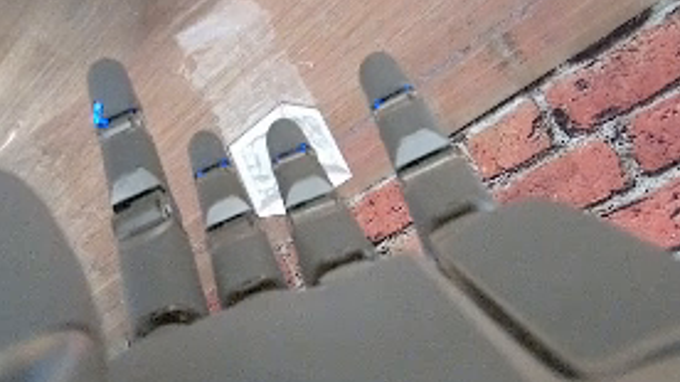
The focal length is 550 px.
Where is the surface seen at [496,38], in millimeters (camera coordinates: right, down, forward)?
(118, -115, 487)

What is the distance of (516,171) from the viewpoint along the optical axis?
72.3 cm

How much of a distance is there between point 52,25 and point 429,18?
255mm

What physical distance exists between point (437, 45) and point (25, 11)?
1.040 ft

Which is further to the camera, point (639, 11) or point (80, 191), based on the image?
point (639, 11)

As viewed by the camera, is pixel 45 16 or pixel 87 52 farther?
pixel 87 52

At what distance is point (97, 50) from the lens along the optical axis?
212 mm

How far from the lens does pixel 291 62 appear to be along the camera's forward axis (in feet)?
1.06

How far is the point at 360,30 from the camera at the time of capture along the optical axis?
1.109 feet

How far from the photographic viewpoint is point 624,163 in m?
0.68

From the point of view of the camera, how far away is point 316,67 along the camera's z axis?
1.145 ft

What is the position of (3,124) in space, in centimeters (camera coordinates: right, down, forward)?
(-15.1, -2.7, 21.8)

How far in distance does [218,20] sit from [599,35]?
1.767 feet

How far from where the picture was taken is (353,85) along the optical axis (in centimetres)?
41.3

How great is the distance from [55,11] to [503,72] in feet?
1.63

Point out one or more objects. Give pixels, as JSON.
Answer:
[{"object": "block", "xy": [262, 188]}]

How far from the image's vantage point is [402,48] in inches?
15.72
